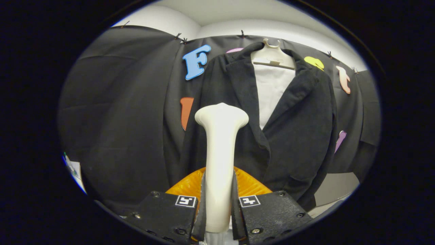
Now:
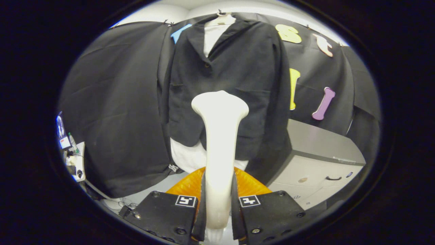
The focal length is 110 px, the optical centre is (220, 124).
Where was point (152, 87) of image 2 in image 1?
[158, 123]
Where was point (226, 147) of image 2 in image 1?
moved
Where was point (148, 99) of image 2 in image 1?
[153, 136]
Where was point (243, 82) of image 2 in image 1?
[305, 167]
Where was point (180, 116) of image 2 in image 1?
hidden
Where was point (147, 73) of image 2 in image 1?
[152, 104]
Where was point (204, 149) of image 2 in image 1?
hidden
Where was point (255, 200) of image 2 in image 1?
on the gripper
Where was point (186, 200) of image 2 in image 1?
on the gripper
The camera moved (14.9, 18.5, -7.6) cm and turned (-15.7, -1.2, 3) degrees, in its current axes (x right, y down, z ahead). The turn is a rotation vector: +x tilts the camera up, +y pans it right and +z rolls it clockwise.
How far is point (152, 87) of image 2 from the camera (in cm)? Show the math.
Match in image 1: (158, 123)
Lens distortion: too large to triangulate
Estimated depth ≈ 78.4 cm
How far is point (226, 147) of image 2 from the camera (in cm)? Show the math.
Match in image 1: it moved, so can't triangulate
Estimated depth ≈ 12.6 cm
